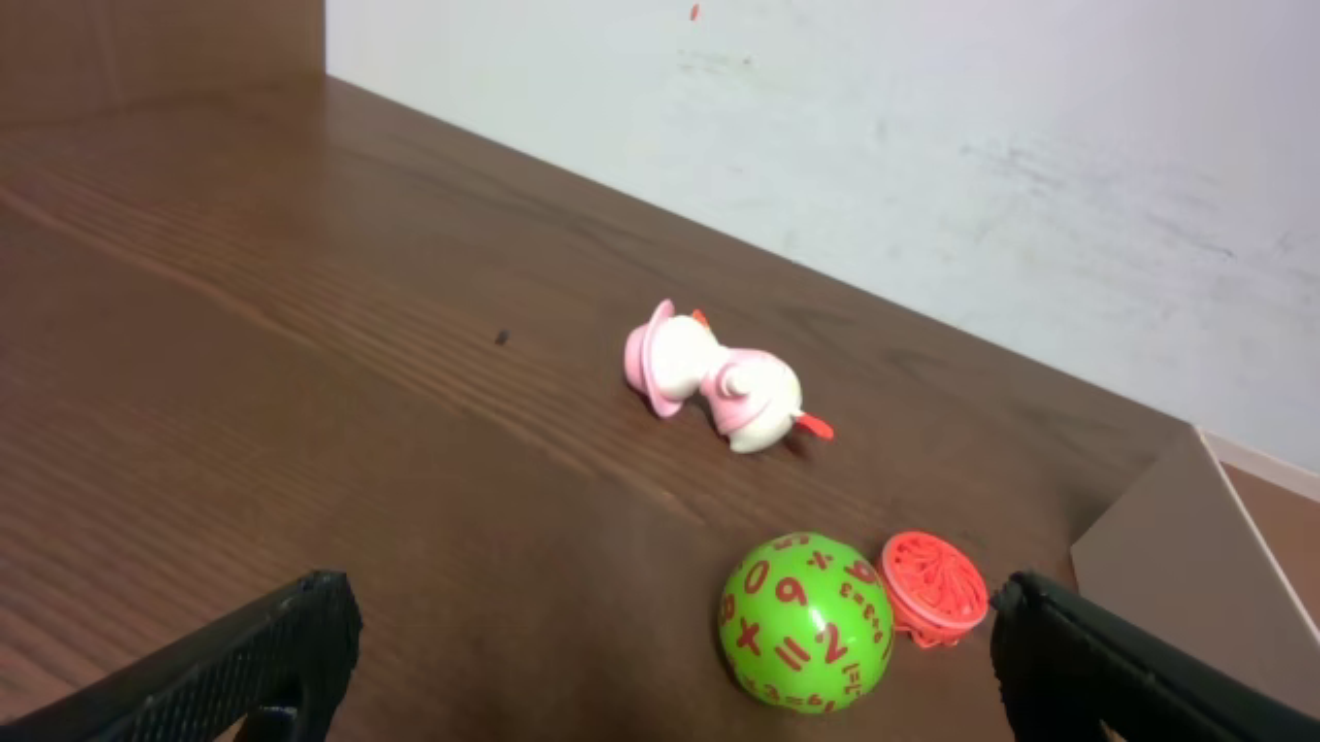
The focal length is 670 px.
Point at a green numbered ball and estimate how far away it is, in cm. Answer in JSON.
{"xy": [805, 619], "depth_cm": 23.2}
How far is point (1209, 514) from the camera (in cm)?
29.8
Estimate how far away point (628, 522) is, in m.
0.320
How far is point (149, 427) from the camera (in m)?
0.287
